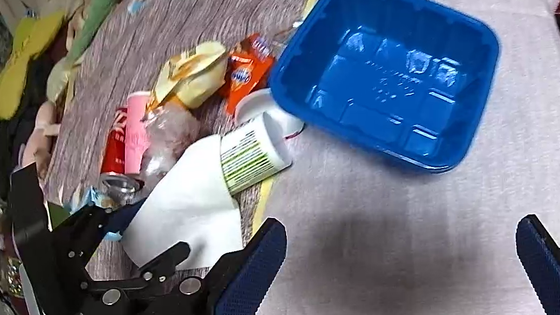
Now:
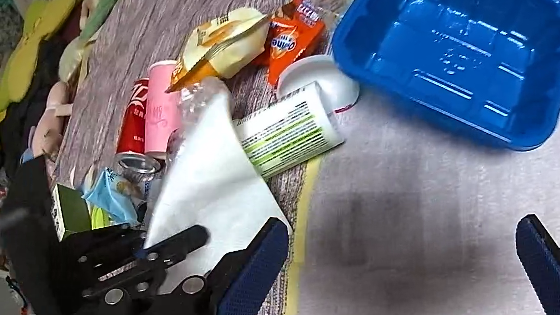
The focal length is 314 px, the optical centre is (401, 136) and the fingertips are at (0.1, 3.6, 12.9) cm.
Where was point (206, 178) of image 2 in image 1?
[184, 196]
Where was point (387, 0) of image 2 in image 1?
[324, 37]
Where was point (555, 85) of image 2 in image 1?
[474, 109]
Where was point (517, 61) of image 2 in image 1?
[449, 86]
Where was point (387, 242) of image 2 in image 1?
[328, 255]
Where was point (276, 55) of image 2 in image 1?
[234, 88]
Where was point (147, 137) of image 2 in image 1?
[127, 160]
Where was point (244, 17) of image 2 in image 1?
[209, 51]
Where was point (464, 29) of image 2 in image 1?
[399, 58]
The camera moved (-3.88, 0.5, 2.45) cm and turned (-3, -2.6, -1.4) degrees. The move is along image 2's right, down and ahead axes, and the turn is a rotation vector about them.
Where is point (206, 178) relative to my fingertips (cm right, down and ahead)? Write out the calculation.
Match in image 1: (184, 196)
Lens distortion: too large to triangulate
Depth by eye ≈ 18.8 cm
Right of the camera ≈ -13.6 cm
Down from the camera ≈ 2.9 cm
From the fingertips = (right, down, depth) - fingertips = (-13.6, 2.9, 18.8) - (0.1, 3.6, 12.9) = (-13.7, -0.7, 5.9) cm
Would the fingertips close on that exact spot? no
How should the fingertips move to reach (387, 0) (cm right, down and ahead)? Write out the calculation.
Match in image 1: (324, 37)
Lens distortion: too large to triangulate
Depth by eye ≈ 22.0 cm
Right of the camera ≈ -1.0 cm
Down from the camera ≈ -10.2 cm
From the fingertips = (right, down, depth) - fingertips = (-1.0, -10.2, 22.0) - (0.1, 3.6, 12.9) = (-1.1, -13.8, 9.1) cm
Would the fingertips close on that exact spot? no
